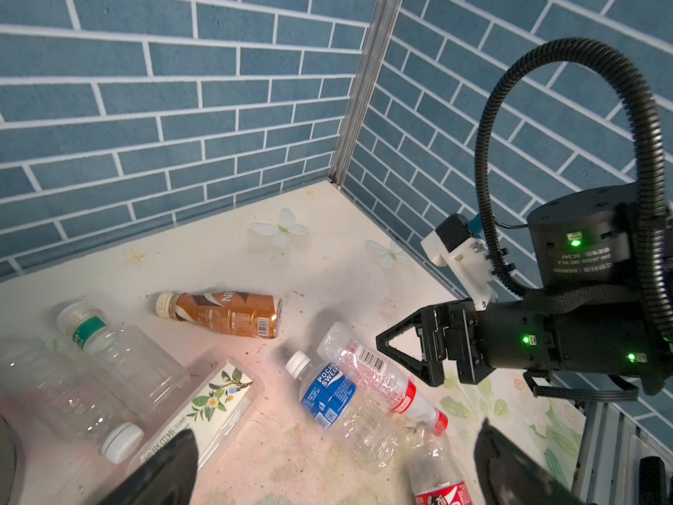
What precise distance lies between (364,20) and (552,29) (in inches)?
12.28

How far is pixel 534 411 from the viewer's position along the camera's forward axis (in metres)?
0.468

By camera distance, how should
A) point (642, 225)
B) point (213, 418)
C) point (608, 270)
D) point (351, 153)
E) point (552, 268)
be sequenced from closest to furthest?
1. point (642, 225)
2. point (608, 270)
3. point (552, 268)
4. point (213, 418)
5. point (351, 153)

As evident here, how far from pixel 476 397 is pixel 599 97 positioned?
450mm

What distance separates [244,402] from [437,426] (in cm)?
26.7

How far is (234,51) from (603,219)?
1.575 feet

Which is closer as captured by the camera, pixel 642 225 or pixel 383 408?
pixel 642 225

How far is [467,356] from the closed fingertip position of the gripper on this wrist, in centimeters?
19.3

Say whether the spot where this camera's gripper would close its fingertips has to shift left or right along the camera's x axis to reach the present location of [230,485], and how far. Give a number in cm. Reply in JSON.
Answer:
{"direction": "left", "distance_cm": 11.6}

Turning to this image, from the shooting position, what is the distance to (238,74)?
461mm

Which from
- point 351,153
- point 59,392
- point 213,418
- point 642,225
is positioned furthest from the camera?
point 351,153

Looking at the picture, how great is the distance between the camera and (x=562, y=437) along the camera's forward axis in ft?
1.478

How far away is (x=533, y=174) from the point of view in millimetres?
497

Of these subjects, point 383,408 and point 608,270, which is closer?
point 608,270

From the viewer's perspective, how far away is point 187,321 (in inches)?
15.93

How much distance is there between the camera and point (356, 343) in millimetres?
393

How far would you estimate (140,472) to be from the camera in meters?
0.071

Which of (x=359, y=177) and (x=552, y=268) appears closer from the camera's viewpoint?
(x=552, y=268)

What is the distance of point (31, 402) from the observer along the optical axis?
0.296 m

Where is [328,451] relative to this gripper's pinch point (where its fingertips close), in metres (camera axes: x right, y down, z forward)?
(-0.008, 0.181, 0.255)

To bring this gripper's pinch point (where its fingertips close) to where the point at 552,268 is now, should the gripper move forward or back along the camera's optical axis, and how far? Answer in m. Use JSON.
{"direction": "forward", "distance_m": 0.106}

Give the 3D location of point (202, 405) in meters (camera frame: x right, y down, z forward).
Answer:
(-0.141, 0.152, 0.288)

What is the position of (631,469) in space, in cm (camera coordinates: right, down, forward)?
(48.7, 33.2, 44.1)

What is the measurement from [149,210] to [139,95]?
0.177 metres

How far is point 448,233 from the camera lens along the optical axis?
287 millimetres

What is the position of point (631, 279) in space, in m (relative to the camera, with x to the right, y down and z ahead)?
(0.180, 0.016, 0.173)

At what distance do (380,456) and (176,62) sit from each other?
0.557 metres
